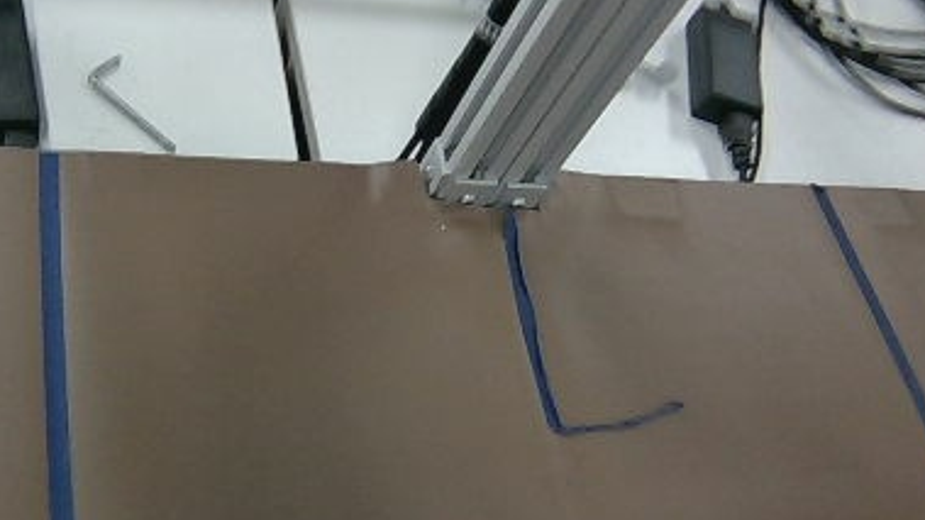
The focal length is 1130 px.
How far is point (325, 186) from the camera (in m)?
0.610
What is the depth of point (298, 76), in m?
0.751
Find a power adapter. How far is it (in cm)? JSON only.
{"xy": [718, 42], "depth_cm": 85.8}
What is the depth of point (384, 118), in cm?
75.2
